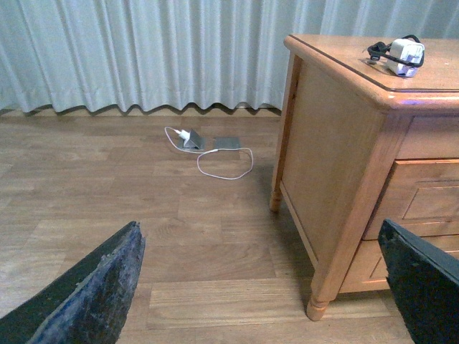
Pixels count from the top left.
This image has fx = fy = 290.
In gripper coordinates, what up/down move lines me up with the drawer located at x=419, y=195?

Down 0.167 m.

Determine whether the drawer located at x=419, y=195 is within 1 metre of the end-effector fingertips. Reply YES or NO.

YES.

